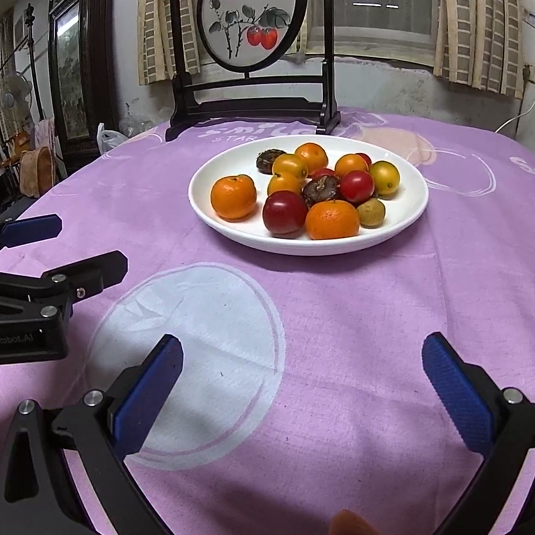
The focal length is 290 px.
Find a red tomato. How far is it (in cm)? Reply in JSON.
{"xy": [356, 186], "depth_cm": 24.8}
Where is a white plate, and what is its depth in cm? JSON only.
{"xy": [224, 163], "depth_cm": 34.0}
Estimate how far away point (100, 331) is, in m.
0.180
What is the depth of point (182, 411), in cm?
14.1
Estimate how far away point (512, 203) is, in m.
0.294
